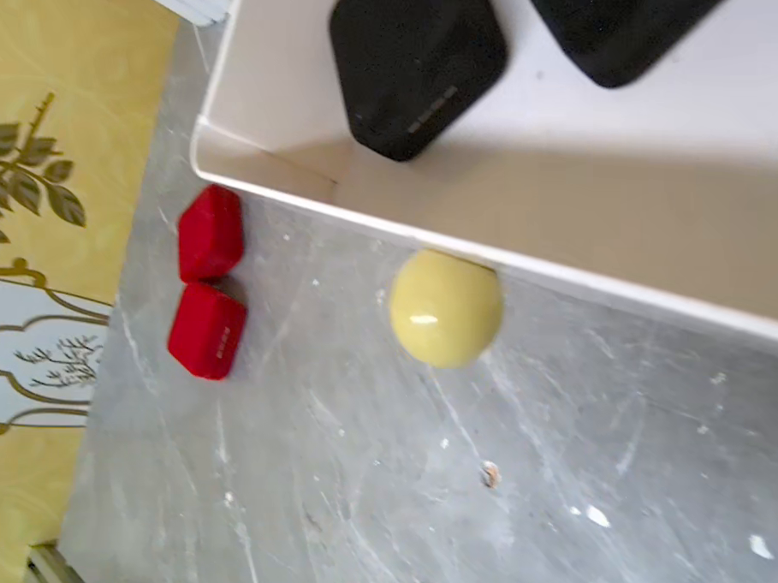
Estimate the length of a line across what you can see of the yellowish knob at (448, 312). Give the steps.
Physical size ~ 2.8 cm
Edges: (389, 293), (499, 329)
Apparent size = sqrt((499 - 389)**2 + (329 - 293)**2) = 116 px
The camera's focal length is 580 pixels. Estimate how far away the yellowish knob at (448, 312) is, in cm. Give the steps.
Depth = focal length * physical size / apparent size = 580 * 2.8 / 116 = 14.0 cm
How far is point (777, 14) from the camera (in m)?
0.125
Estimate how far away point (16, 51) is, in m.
0.546
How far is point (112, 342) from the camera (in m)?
0.547
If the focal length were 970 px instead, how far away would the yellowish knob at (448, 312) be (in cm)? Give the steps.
Depth = focal length * physical size / apparent size = 970 * 2.8 / 116 = 23.4 cm
